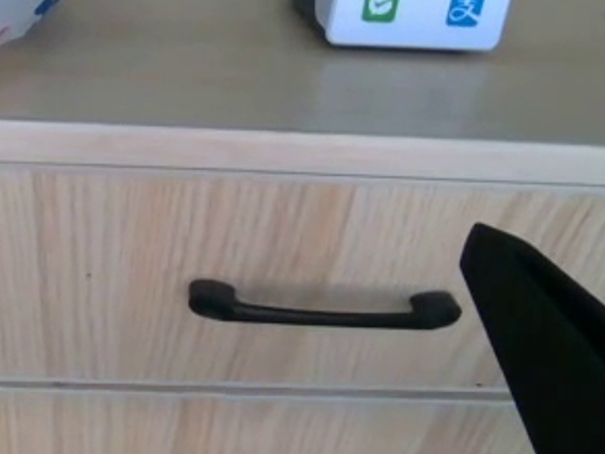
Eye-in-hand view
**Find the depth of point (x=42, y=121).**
It's 10 inches away.

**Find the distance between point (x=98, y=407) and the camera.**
Estimated at 14 inches.

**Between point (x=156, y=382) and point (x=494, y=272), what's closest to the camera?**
Point (x=494, y=272), I think.

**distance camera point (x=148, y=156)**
Maybe 10 inches.

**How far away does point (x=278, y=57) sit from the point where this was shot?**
Maybe 13 inches.

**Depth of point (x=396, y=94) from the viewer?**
That's 13 inches.

